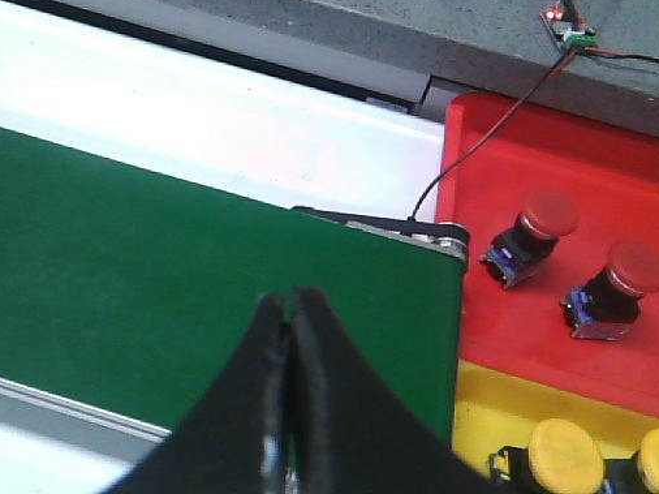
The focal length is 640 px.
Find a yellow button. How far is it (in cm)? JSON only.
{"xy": [565, 458], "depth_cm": 31.9}
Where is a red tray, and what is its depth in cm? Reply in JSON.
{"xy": [637, 187], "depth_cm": 55.4}
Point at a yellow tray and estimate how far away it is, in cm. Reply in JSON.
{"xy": [499, 409], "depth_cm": 40.8}
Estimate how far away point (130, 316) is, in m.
0.344
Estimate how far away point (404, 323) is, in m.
0.363
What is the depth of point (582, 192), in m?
0.543
